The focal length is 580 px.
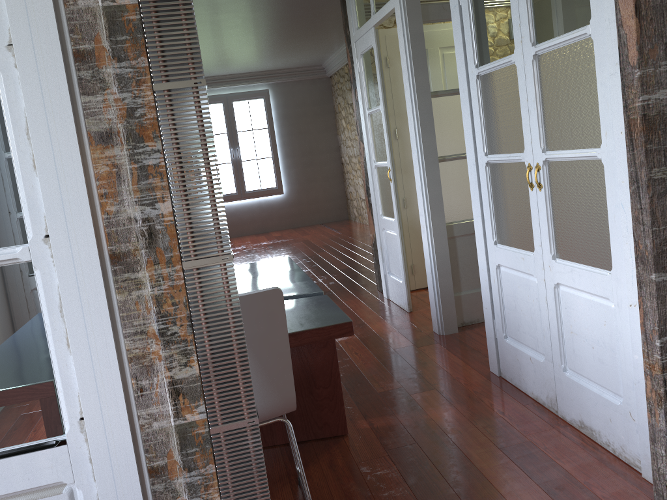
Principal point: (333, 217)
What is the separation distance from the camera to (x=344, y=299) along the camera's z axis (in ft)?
17.0

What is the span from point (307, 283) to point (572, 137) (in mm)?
1436

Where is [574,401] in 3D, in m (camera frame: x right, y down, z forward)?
(1.02, 0.77, 2.43)

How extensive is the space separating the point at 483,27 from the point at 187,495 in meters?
2.32

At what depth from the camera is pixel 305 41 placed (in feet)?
27.9

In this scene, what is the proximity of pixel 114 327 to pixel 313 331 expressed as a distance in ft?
3.13

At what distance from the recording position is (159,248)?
1309 millimetres

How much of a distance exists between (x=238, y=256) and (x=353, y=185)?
119 inches

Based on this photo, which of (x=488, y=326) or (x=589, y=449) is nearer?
(x=589, y=449)

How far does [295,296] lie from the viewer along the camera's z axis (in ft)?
8.97

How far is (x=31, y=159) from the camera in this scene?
126 cm

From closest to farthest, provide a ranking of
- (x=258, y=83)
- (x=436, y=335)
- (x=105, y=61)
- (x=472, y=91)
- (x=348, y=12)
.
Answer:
(x=105, y=61), (x=472, y=91), (x=436, y=335), (x=348, y=12), (x=258, y=83)

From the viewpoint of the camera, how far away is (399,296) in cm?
465

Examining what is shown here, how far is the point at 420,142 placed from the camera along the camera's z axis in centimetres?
373

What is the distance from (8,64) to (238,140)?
9.62 metres

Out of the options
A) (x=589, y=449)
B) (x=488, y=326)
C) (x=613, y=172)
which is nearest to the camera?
(x=613, y=172)

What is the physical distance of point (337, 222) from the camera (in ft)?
36.5

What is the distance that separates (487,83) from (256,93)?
8.41 m

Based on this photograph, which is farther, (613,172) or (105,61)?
(613,172)

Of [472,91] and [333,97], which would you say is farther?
[333,97]

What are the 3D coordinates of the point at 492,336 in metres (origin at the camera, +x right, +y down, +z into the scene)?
(0.85, 0.63, 3.08)

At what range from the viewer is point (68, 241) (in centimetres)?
128

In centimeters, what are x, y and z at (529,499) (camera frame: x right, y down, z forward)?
(69, 99, 203)
